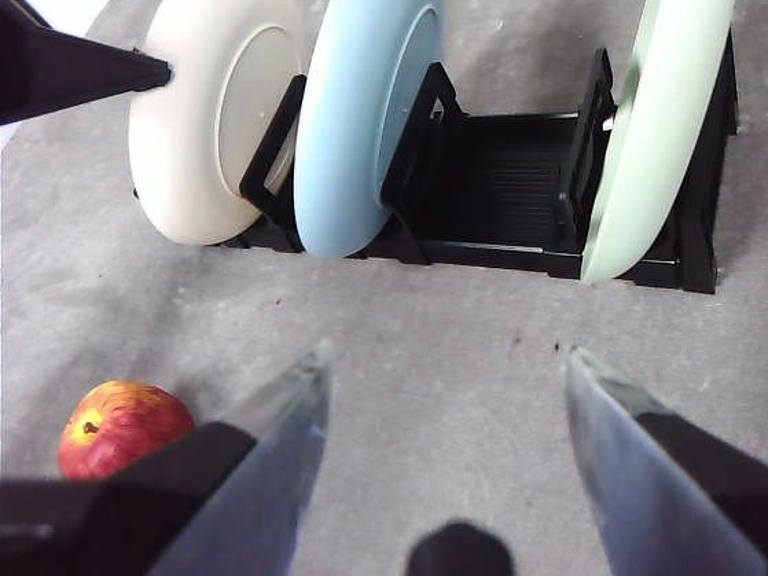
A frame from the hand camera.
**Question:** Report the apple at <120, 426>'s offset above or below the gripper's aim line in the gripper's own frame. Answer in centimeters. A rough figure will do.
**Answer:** It's 17 centimeters down in the gripper's frame.

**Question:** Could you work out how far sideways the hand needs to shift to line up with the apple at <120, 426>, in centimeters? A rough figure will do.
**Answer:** Probably 20 centimeters left.

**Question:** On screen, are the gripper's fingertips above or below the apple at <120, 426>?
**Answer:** In the 2D image, the gripper's fingertips are above the apple at <120, 426>.

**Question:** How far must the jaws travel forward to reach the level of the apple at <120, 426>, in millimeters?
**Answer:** Looks like 197 millimeters.

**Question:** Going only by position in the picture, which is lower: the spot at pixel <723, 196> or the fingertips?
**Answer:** In the picture, the fingertips appear lower than the spot at pixel <723, 196>.

